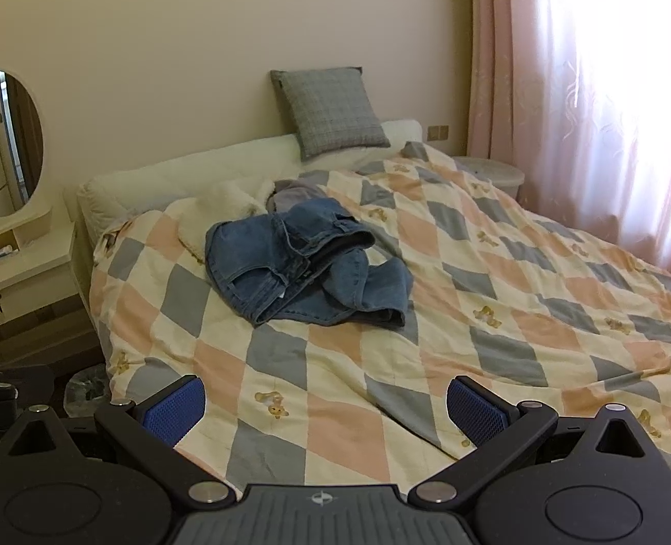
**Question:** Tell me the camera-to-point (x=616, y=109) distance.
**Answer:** 128.7 cm

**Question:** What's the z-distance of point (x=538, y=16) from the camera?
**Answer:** 140.4 cm

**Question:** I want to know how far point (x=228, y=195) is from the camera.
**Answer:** 98.7 cm

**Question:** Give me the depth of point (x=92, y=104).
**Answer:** 108.0 cm

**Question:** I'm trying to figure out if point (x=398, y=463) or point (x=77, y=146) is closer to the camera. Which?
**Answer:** point (x=398, y=463)

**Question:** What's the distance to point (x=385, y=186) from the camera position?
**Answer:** 130.6 cm

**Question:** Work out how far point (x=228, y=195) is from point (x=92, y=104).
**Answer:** 71.7 cm

